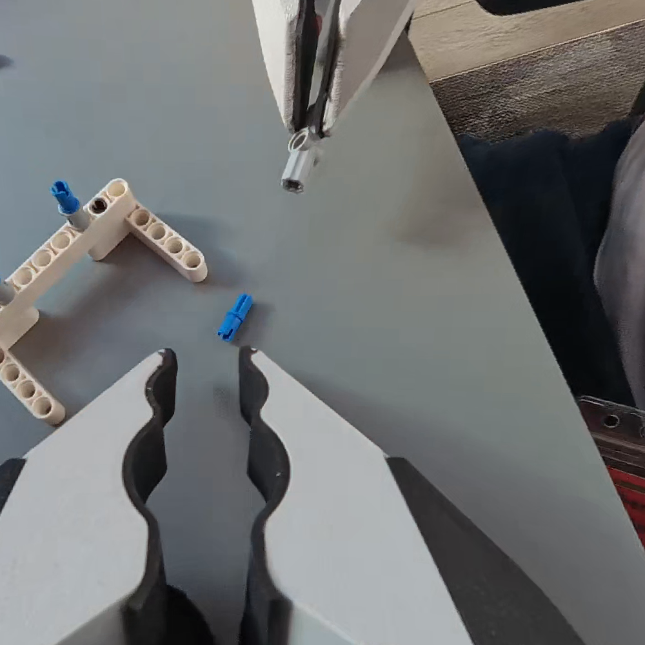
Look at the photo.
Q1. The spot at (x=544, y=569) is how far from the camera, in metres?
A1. 0.139

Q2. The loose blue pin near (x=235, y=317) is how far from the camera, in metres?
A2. 0.158

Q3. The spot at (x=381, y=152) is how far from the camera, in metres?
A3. 0.192

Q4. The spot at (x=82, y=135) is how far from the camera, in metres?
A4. 0.191

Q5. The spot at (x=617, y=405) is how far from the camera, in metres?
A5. 0.284

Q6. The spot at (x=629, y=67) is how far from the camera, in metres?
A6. 1.211

